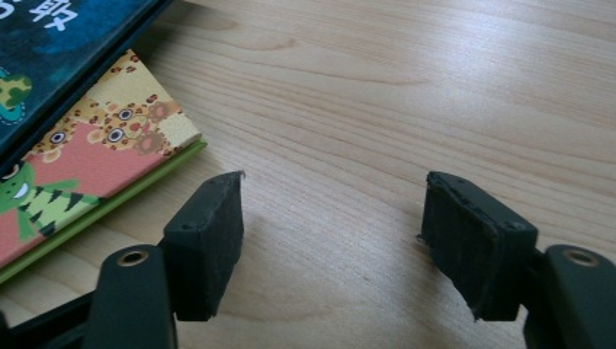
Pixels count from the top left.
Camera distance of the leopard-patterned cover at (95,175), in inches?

~4.0 inches.

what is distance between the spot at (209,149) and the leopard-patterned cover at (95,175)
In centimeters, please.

~4.0 centimeters.

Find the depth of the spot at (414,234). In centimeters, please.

~10.6 centimeters.

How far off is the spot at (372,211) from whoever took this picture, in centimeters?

~11.0 centimeters.

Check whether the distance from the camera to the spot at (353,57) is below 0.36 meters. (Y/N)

Y.

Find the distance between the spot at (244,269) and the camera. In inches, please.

~4.1 inches.

